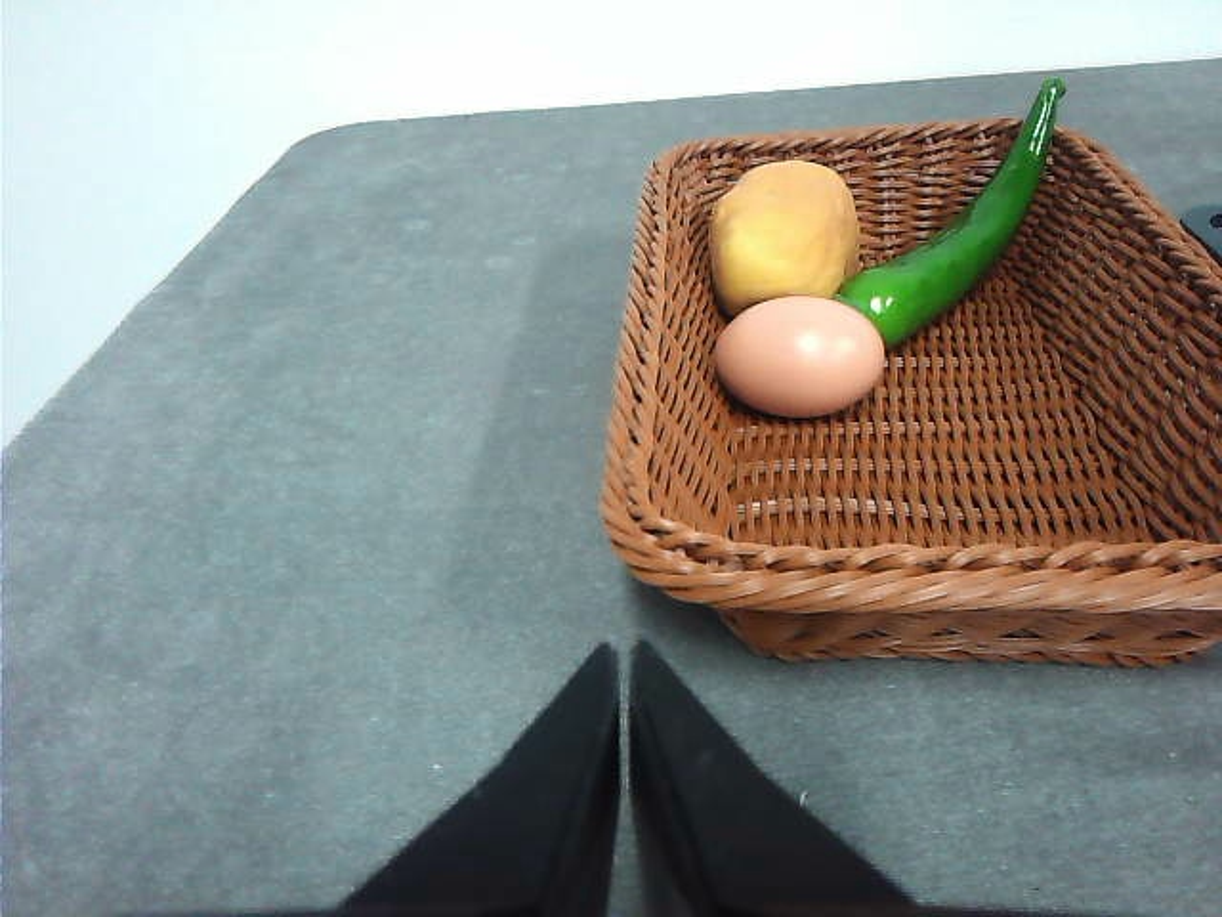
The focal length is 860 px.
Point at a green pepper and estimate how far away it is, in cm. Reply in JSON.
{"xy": [902, 295], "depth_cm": 33.7}
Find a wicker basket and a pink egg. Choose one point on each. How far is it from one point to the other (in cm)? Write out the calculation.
Wicker basket: pixel (1016, 505), depth: about 28.3 cm
Pink egg: pixel (795, 354), depth: about 29.8 cm
Offset across the image: about 8.5 cm
Depth offset = 29.8 - 28.3 = 1.5 cm
Straight-line distance = sqrt(offset across the image^2 + depth offset^2) = sqrt(8.5^2 + 1.5^2) = 8.6 cm
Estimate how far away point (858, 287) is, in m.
0.340
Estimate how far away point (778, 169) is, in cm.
36.9
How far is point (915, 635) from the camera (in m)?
0.229
